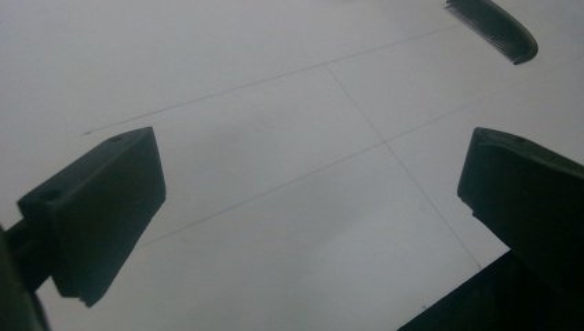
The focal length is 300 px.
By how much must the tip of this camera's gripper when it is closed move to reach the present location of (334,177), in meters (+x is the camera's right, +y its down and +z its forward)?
(0.025, 0.013, 0.106)

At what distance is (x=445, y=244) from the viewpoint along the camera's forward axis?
0.199 metres

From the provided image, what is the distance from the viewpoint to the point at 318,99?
0.813 ft

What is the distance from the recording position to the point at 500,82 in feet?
0.952

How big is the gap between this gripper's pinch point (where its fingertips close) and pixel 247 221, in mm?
96

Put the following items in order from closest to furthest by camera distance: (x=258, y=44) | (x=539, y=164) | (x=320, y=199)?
(x=539, y=164) < (x=320, y=199) < (x=258, y=44)

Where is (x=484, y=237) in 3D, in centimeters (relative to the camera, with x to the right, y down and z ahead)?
(13.3, 5.0, 20.5)

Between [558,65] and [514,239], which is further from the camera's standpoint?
[558,65]

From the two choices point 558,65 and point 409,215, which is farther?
point 558,65

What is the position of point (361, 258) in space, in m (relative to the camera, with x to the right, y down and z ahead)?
(0.043, 0.058, 0.187)

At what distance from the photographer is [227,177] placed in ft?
0.662

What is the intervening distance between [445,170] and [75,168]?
23.4 centimetres

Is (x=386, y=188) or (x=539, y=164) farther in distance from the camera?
(x=386, y=188)

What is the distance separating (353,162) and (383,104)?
0.068m

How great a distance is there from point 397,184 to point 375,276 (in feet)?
0.229

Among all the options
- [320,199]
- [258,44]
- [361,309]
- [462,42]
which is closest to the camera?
[361,309]

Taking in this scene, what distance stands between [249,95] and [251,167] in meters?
0.066

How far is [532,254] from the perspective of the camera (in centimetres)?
6.9

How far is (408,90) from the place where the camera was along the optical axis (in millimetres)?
268

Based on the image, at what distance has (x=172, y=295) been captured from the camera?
0.161 m

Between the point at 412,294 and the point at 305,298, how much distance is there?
6.6 centimetres

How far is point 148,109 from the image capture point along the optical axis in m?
0.219

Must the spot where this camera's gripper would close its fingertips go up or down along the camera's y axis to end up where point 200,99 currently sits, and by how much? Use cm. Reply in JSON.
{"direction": "up", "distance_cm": 4.6}

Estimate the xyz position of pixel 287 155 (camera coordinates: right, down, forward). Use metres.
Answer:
(-0.004, -0.008, 0.217)

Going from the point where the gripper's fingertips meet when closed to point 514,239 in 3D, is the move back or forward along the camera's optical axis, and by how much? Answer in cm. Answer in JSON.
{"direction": "back", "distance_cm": 3.4}

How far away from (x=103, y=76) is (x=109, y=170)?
208 mm

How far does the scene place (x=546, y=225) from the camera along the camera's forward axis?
0.065 m
